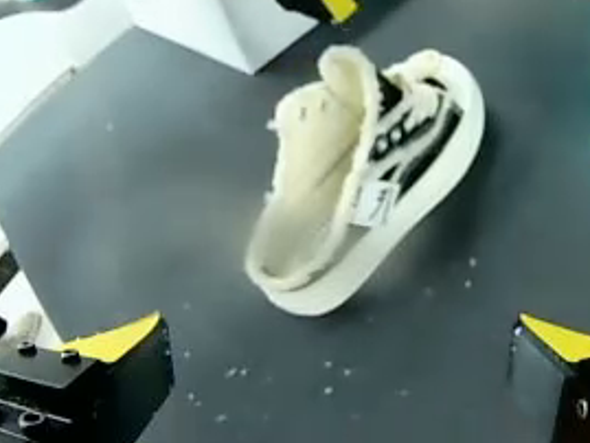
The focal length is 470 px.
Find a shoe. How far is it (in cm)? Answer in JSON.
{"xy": [378, 145], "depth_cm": 32.0}
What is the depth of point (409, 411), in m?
0.27
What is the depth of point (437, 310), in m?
0.31
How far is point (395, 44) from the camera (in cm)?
52.9
